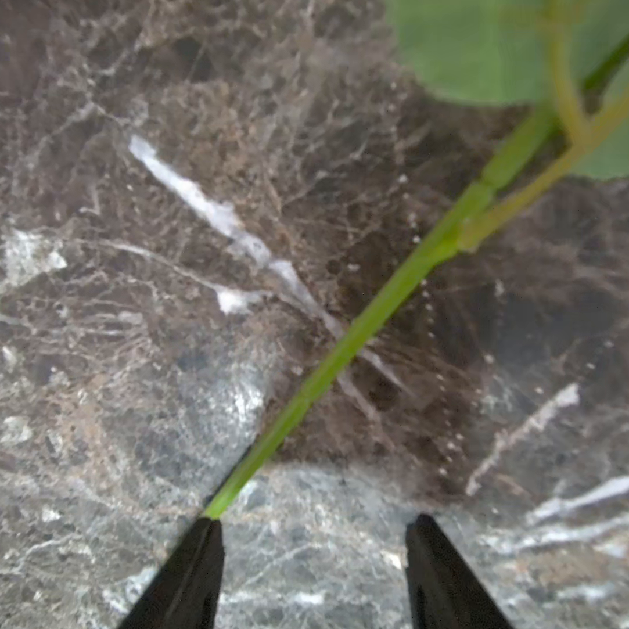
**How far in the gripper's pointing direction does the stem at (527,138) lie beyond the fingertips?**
23 mm.

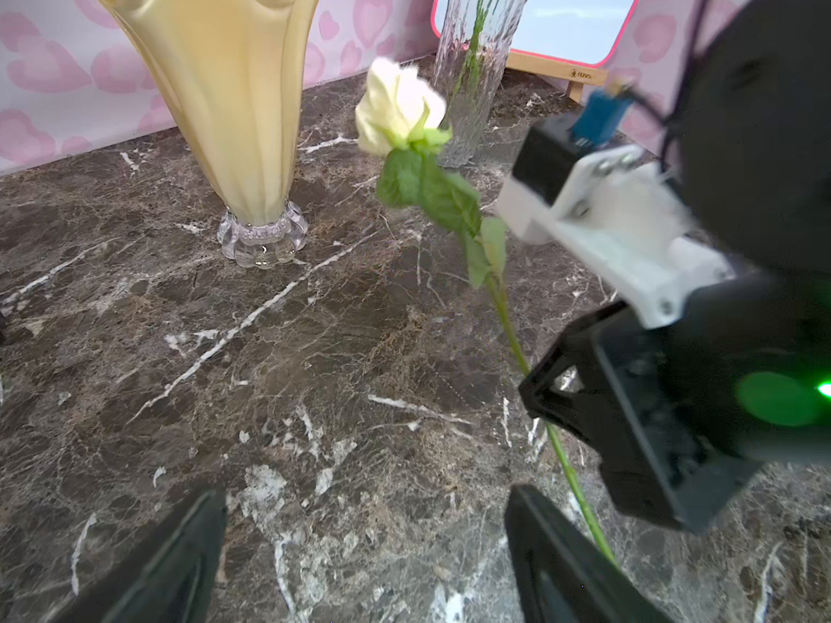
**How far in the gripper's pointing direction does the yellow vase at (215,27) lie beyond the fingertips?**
165 mm.

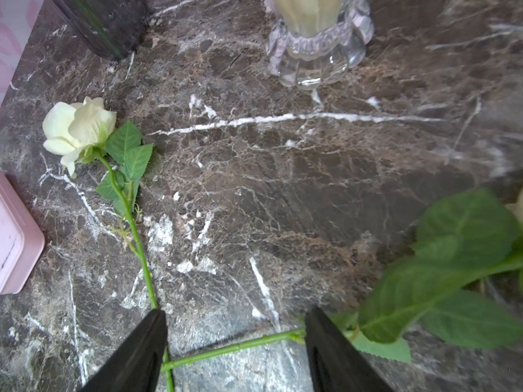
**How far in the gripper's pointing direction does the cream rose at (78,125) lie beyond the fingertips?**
188 mm.

